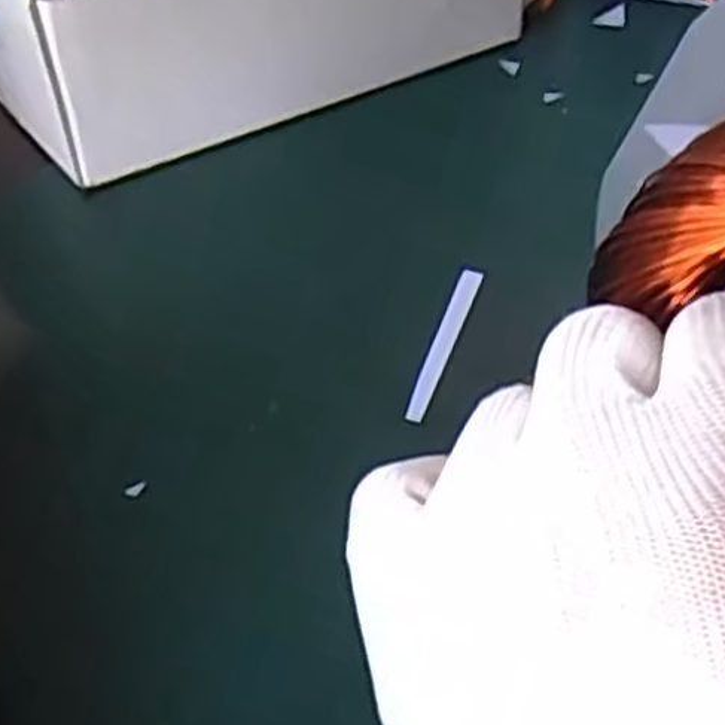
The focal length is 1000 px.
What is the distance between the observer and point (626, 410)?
0.485 feet

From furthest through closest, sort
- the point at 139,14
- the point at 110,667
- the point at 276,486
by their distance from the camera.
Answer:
the point at 139,14 > the point at 276,486 > the point at 110,667

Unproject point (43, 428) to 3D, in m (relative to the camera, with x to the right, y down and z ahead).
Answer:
(-0.103, 0.022, 0.333)

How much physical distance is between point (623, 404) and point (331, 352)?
21.4cm

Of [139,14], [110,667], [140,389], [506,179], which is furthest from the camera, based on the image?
[506,179]

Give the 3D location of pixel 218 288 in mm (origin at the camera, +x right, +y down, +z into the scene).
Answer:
(-54, -28, 382)

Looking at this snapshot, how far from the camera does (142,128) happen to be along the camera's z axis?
417 mm

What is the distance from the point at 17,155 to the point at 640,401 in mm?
368

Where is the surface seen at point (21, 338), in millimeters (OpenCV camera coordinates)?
(-119, -8, 361)

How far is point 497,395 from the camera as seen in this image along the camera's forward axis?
0.182m

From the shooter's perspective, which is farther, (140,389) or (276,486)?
(140,389)

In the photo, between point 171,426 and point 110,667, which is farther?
point 171,426

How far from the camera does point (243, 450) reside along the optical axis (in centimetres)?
32.5

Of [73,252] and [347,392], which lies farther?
[73,252]

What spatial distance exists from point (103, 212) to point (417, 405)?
6.36 inches

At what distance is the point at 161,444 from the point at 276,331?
0.063 metres

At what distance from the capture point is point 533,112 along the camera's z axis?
479mm

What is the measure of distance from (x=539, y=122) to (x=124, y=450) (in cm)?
26.0

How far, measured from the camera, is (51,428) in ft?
1.092

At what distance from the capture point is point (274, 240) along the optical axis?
403 millimetres

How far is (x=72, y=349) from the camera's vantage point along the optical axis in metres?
0.359

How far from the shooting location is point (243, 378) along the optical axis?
0.348m

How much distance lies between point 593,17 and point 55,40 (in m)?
0.296
